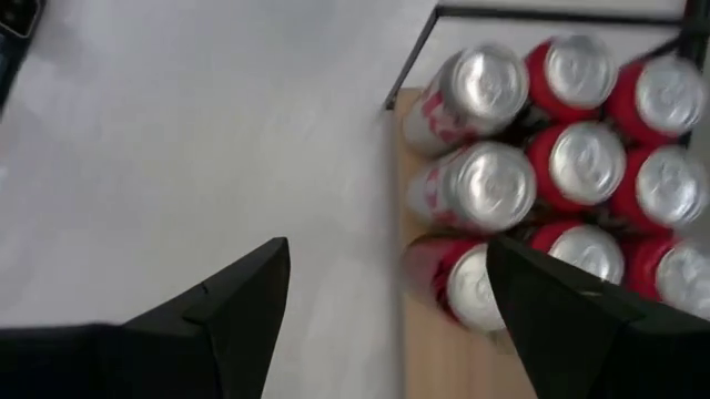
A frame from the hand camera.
In which direction and by how much should the end effector translate sideways to align with the can at (x=469, y=103) in m? Answer in JSON. Positive means left.

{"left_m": -0.068}

Gripper vs the can at (x=469, y=103) in the camera picture: move up or move down to point straight at it? Answer in JSON.

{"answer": "up"}

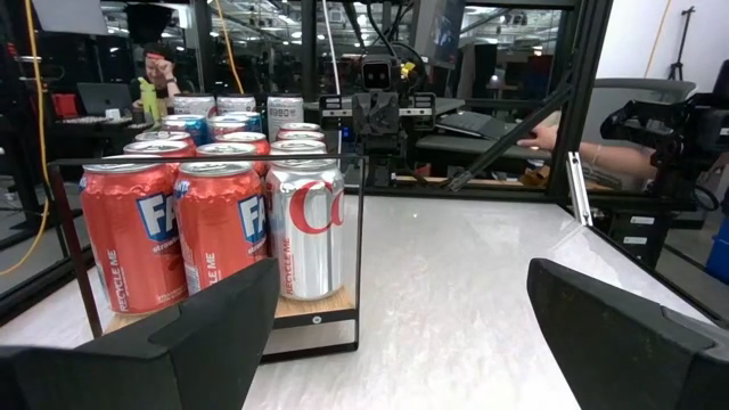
In which direction and by how much should the end effector translate sideways to align with the silver can at (x=304, y=181) in m? Answer in JSON. Count left as positive.

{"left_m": 0.059}

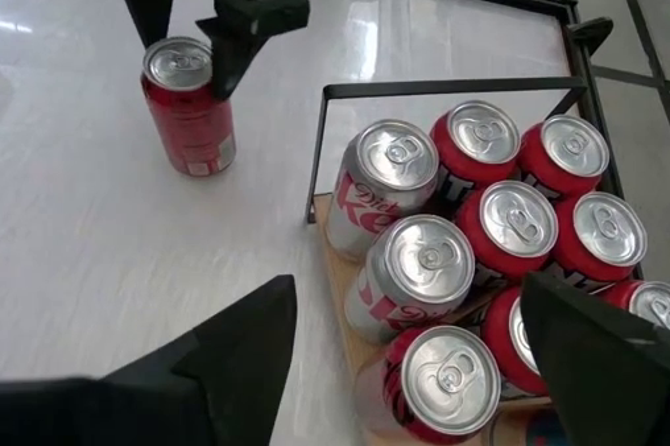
In which direction and by how much should the end effector translate sideways to align with the red coke zero can at (x=563, y=155) in m? Answer in JSON. Count left as positive.

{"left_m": -0.127}

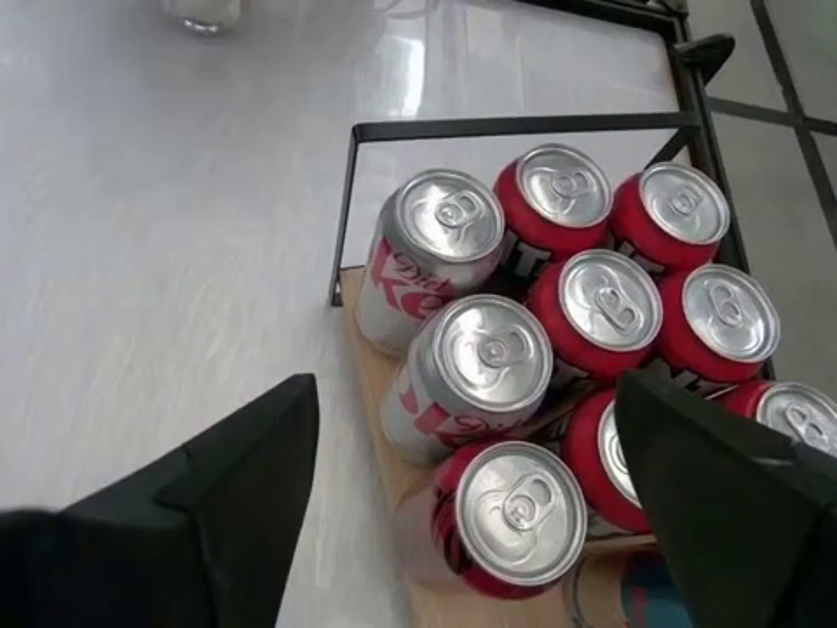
In which direction and by how much should the end effector translate sideways to align with the red coke zero can at (x=668, y=224) in m? Answer in JSON. Count left as positive.

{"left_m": -0.124}

